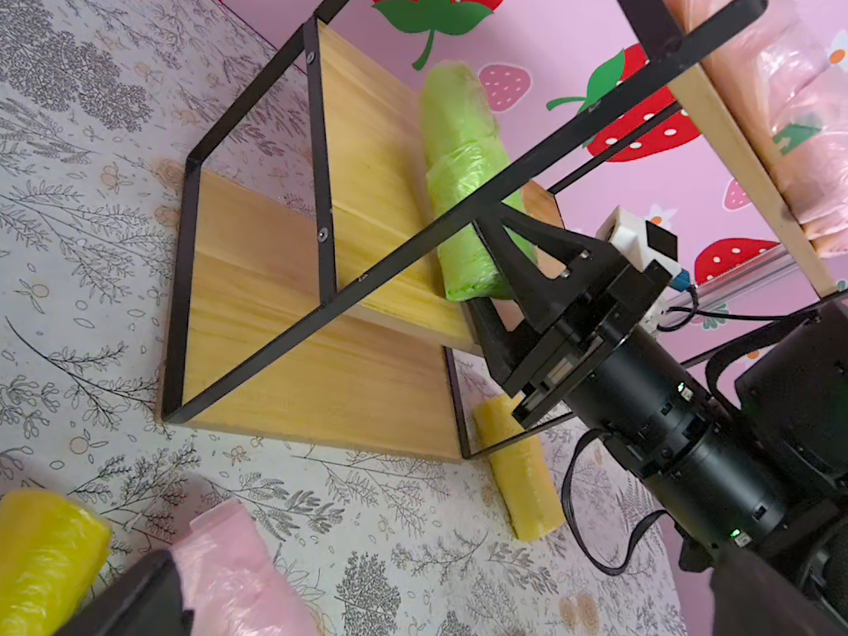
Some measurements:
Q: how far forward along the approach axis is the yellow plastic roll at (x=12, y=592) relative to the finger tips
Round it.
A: About 8 cm.
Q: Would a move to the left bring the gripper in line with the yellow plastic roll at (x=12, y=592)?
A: yes
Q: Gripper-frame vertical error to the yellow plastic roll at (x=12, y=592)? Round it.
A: About 13 cm down.
